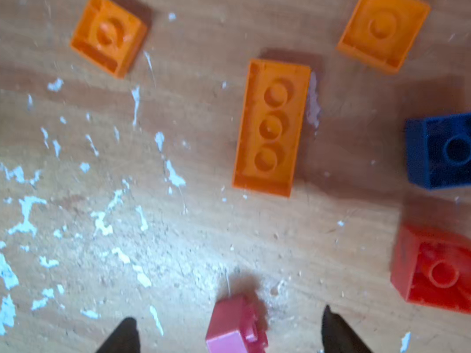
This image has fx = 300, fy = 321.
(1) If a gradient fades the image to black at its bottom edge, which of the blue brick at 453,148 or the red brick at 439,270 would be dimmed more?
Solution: The red brick.
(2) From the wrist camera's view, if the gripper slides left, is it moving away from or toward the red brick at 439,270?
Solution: Away from.
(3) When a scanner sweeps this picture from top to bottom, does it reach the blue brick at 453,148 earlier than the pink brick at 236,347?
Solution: Yes.
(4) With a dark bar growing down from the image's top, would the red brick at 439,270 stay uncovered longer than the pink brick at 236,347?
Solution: No.
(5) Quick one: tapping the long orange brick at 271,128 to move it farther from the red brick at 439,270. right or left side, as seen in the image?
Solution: Right.
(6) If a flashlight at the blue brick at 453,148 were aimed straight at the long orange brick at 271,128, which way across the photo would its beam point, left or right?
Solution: Left.
